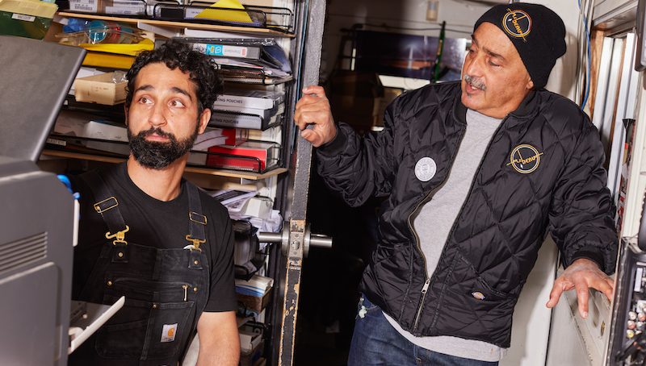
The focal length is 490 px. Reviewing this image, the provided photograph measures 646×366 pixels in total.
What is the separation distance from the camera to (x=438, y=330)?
1.45 m

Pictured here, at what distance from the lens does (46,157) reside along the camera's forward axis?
7.27ft

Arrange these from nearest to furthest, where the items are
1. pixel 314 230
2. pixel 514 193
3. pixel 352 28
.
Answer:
pixel 514 193 → pixel 314 230 → pixel 352 28

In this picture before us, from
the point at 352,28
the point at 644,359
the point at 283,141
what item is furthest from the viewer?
the point at 352,28

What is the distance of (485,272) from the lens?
4.70ft

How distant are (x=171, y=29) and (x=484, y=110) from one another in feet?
4.71

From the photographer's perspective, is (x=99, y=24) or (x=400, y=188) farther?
(x=99, y=24)

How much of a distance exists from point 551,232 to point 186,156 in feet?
3.82

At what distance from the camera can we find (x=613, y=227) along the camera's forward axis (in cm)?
132

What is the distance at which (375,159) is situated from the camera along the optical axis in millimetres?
1588

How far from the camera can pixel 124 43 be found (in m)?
2.16

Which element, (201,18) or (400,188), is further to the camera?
(201,18)

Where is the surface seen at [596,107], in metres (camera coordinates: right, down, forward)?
(1.11, -0.31, 2.01)

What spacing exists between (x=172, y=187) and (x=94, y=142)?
67 centimetres

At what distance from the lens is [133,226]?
59.4 inches

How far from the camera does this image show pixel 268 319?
2.46 metres

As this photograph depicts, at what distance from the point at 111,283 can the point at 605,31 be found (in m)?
2.06

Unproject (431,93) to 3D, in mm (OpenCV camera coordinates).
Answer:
(347, -285, 1581)

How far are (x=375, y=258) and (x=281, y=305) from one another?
0.47 metres

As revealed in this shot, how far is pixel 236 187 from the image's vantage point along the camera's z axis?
7.52 feet

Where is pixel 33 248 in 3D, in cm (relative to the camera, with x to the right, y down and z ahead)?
(-33, 7, 56)

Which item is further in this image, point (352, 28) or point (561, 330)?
point (352, 28)

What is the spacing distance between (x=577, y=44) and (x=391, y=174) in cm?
108
